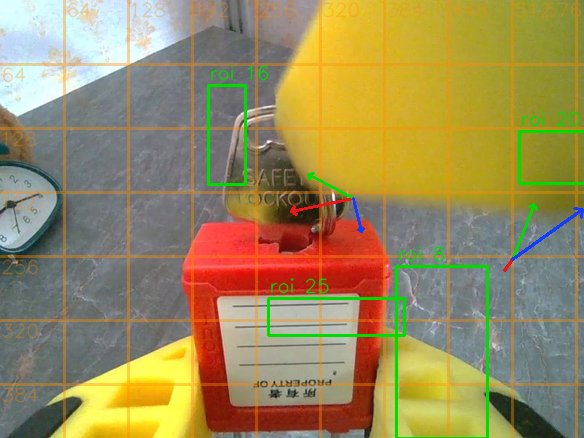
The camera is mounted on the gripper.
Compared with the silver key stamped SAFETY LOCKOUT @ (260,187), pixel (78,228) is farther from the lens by 11 in.
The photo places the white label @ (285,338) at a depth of 3 in.
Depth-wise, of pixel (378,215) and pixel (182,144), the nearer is pixel (378,215).
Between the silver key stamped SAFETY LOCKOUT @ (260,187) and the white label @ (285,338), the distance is 1 in.
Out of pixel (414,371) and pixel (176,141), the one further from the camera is pixel (176,141).
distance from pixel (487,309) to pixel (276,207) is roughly 11 in
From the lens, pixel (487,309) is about 12 in away.
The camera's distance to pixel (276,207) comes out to 3 in.
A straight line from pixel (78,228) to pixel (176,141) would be 6 in long.
